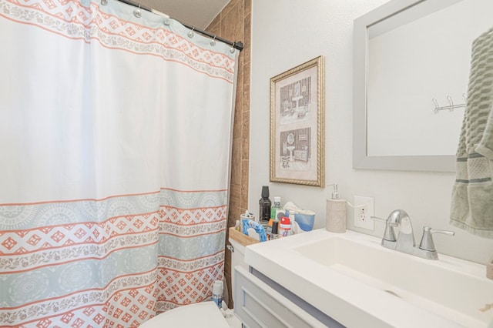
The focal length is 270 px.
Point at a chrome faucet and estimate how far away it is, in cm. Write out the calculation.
Pixel: (409, 236)
Endpoints: (371, 217), (437, 254)
Size in pixels = √((437 - 371)² + (254 - 217)²) = 76 px
Actual size ≈ 21.4 cm
Distance from the camera = focal length · actual size / size in pixels = 270 · 21.4 / 76 = 76.0 cm
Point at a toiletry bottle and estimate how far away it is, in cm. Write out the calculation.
Pixel: (336, 212)
Endpoints: (335, 183), (336, 232)
Size in pixels = √((336 - 335)² + (232 - 183)²) = 49 px
Actual size ≈ 16.5 cm
Distance from the camera = focal length · actual size / size in pixels = 270 · 16.5 / 49 = 90.9 cm
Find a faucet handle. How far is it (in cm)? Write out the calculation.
Pixel: (429, 238)
Endpoints: (419, 245), (452, 231)
Size in pixels = √((452 - 419)² + (245 - 231)²) = 36 px
Actual size ≈ 9.6 cm
Distance from the camera = focal length · actual size / size in pixels = 270 · 9.6 / 36 = 72.0 cm
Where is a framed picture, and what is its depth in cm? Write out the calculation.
Pixel: (298, 125)
Endpoints: (296, 182), (301, 64)
Size in pixels = √((301 - 296)² + (182 - 64)²) = 118 px
Actual size ≈ 49.9 cm
Distance from the camera = focal length · actual size / size in pixels = 270 · 49.9 / 118 = 114.2 cm
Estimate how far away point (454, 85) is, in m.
0.74
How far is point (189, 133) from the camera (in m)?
1.35
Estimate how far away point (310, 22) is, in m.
1.09
